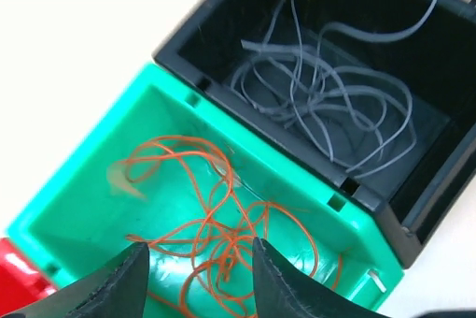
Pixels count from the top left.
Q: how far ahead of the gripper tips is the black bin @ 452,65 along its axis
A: 10.5 centimetres
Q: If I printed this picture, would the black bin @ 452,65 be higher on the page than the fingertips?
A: Yes
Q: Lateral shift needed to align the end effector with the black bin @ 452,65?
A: Right 13.8 centimetres
